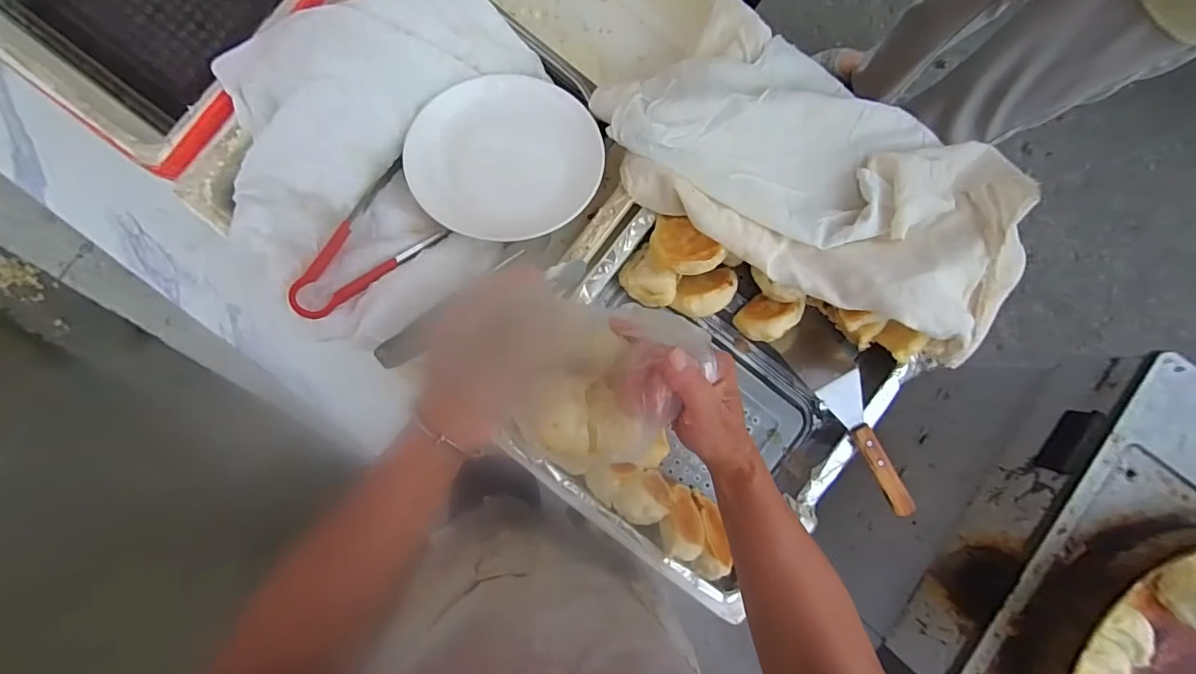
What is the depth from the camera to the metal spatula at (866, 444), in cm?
63.4
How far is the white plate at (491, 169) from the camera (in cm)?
56.4
